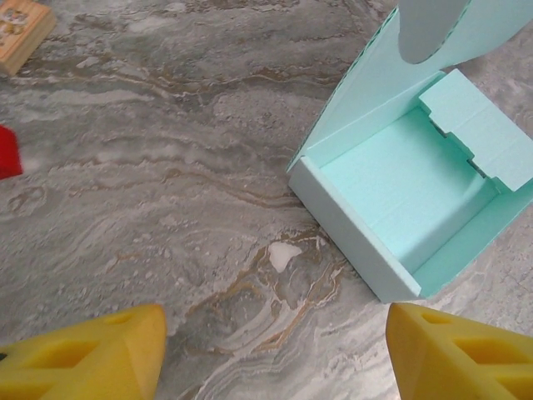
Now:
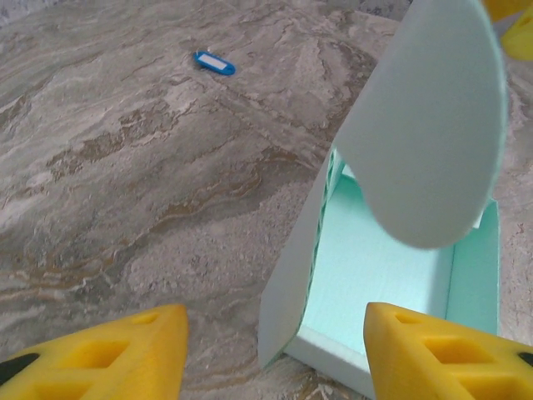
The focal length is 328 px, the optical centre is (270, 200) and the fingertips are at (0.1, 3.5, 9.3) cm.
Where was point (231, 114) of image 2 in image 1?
[347, 14]
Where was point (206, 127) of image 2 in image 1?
[321, 17]
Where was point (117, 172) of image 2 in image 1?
[234, 26]
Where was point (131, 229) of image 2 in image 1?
[228, 72]
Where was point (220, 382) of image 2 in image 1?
[250, 199]
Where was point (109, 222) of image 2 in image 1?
[215, 61]
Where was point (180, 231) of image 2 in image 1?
[264, 89]
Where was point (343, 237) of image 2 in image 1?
[392, 153]
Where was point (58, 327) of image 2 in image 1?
[158, 115]
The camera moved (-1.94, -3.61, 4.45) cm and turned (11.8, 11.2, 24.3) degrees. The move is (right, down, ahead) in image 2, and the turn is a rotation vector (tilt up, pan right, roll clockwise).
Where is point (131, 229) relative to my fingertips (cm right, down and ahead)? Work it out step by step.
Match in image 1: (228, 72)
Lens distortion: small
Without the rotation = (228, 72) rotated by (-11.8, -11.2, -24.3) degrees = (130, 180)
Shift in y = 180 - 229 = -49 px
Pixels from centre = 180 - 200 = -20 px
Depth = (focal length * move down - pixels from centre * move ahead) / shift = (328 * (-3.61) - (-20) * 4.45) / (-49) = (-1184.08 - (-89)) / (-49) = -1095.08 / (-49) = 22.3 cm
Right of the camera = (x - centre x) * depth / focal length = (131 - 270) * 22.3 / 328 = -9.5 cm
Down from the camera = (y - centre y) * depth / focal length = (229 - 200) * 22.3 / 328 = 2.0 cm
Offset = (right, down, depth) - fingertips = (-9.5, 2.0, 22.3) - (0.1, 3.5, 9.3) = (-9.6, -1.5, 13.0) cm
Between the fingers? no
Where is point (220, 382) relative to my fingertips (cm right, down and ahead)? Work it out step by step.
Match in image 1: (250, 199)
Lens distortion: small
Without the rotation = (250, 199) rotated by (-11.8, -11.2, -24.3) degrees = (201, 290)
Shift in y = 290 - 382 = -92 px
Pixels from centre = 290 - 200 = 90 px
Depth = (focal length * move down - pixels from centre * move ahead) / shift = (328 * (-3.61) - 90 * 4.45) / (-92) = (-1184.08 - 400.5) / (-92) = -1584.58 / (-92) = 17.2 cm
Right of the camera = (x - centre x) * depth / focal length = (220 - 270) * 17.2 / 328 = -2.6 cm
Down from the camera = (y - centre y) * depth / focal length = (382 - 200) * 17.2 / 328 = 9.5 cm
Offset = (right, down, depth) - fingertips = (-2.6, 9.5, 17.2) - (0.1, 3.5, 9.3) = (-2.7, 6.0, 7.9) cm
Between the fingers? no
